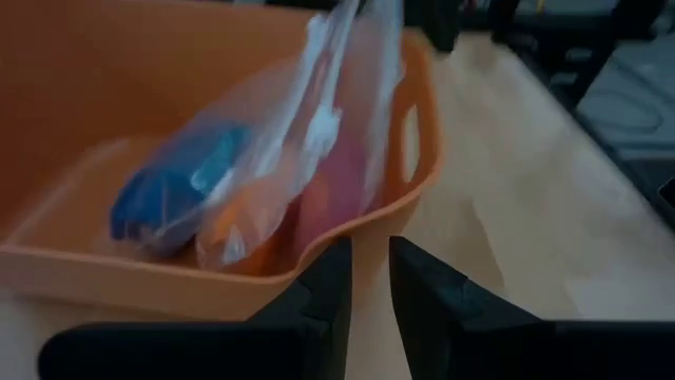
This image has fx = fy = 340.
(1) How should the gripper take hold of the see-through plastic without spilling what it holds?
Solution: Pinch it gently near the top
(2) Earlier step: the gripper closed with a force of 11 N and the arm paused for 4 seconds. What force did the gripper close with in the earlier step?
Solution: 11 N
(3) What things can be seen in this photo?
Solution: An orange bin, clear plastic, blue, orange and pink items, a pale tabletop, black gripper fingers
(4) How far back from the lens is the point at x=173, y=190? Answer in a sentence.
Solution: The point at x=173, y=190 lies at roughly 7.5 inches from the camera.
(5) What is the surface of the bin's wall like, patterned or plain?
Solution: Plain and smooth
